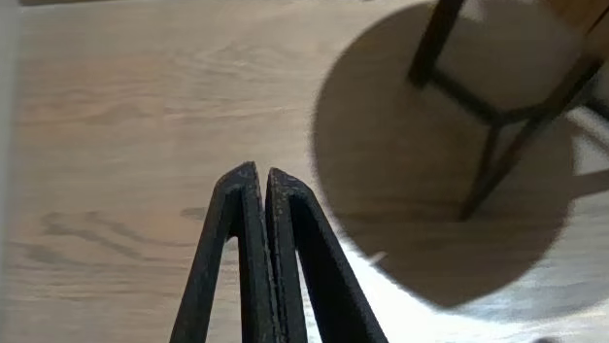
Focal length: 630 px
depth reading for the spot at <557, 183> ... 0.952 m.
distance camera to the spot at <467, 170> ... 0.953 m.
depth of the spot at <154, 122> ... 0.960 m.
